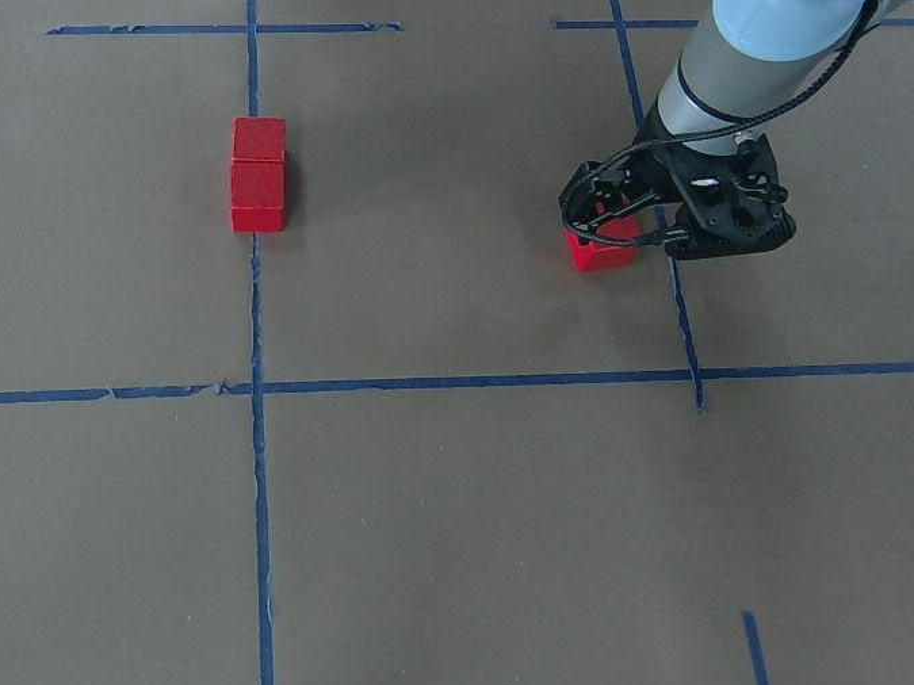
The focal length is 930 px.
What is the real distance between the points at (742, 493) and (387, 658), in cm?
34.1
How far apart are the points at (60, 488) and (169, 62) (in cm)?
44.6
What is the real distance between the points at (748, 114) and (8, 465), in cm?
63.4
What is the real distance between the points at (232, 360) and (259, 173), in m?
0.174
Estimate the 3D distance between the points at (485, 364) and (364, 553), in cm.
20.0
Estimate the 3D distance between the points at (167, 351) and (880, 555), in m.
0.642
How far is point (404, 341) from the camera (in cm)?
85.6
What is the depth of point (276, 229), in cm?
89.3
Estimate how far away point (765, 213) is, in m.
0.636
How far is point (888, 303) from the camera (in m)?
0.894
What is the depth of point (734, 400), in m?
0.848
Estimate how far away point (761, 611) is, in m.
0.775
